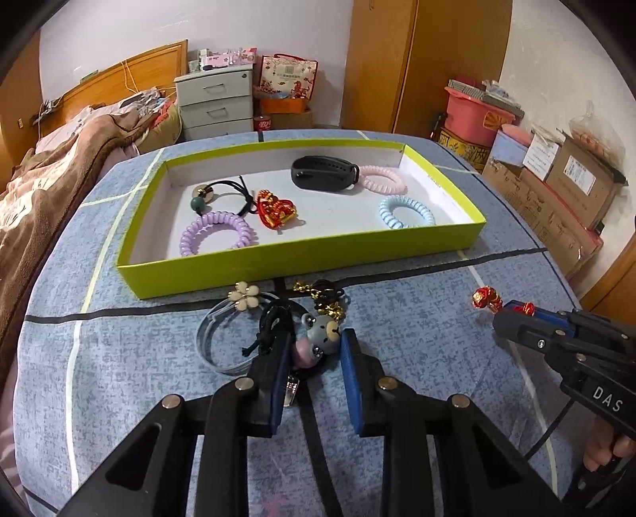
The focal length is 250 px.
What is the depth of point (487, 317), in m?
0.146
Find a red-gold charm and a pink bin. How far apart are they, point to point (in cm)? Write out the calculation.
Red-gold charm: at (274, 212), depth ~ 17.6 cm
Pink bin: at (476, 121), depth ~ 68.1 cm
Gap in the image plane ~ 89.1 cm
Depth gap = 68.1 - 17.6 = 50.5 cm
Straight-line distance = sqrt(gap in the image plane**2 + depth gap**2) = sqrt(89.1**2 + 50.5**2) = 102.4 cm
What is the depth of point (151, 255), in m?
0.155
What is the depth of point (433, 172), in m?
0.221
